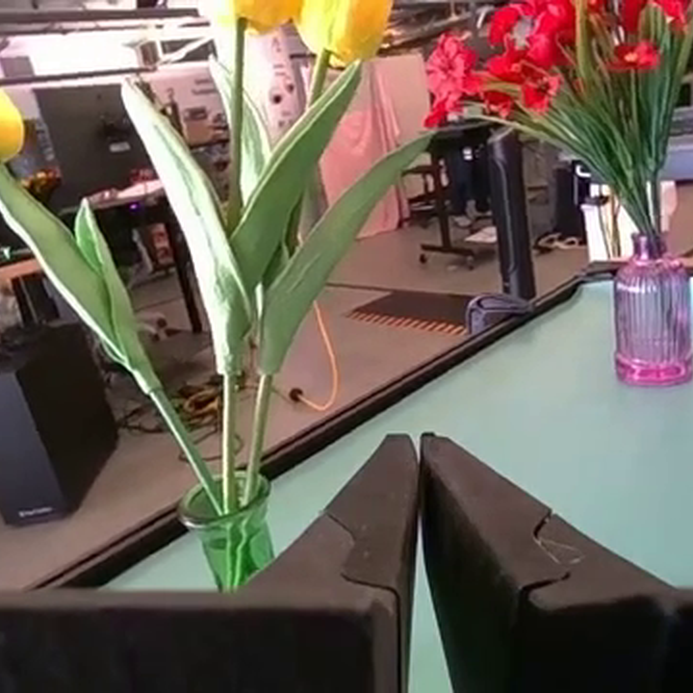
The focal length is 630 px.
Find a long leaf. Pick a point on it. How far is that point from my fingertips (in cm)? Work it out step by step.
Where the fingertips would meet: at (419, 461), depth ≈ 11.0 cm
Long leaf: at (293, 291), depth ≈ 22.6 cm
Forward = object depth − fingertip depth = 22.6 − 11.0 = 11.6 cm
Right of the fingertips ≈ -3.5 cm
Down from the fingertips ≈ -4.1 cm
Straight-line distance = √(forward² + right² + down²) = √(11.6² + (-3.5)² + (-4.1)²) = 12.8 cm
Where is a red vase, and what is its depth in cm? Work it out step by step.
Pixel: (653, 357)
Opposite edges: (653, 237), (653, 385)
Apparent size = 385 − 237 = 148 px
Physical size ≈ 12.5 cm
Distance from the camera = focal length × physical size ÷ apparent size = 630 × 12.5 ÷ 148 = 53.2 cm
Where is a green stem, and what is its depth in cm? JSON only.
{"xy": [264, 378], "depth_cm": 23.3}
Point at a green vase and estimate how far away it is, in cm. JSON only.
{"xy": [233, 536], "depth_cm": 23.3}
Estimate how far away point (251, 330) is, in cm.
22.7
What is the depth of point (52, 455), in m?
2.16
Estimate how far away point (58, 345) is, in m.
2.36
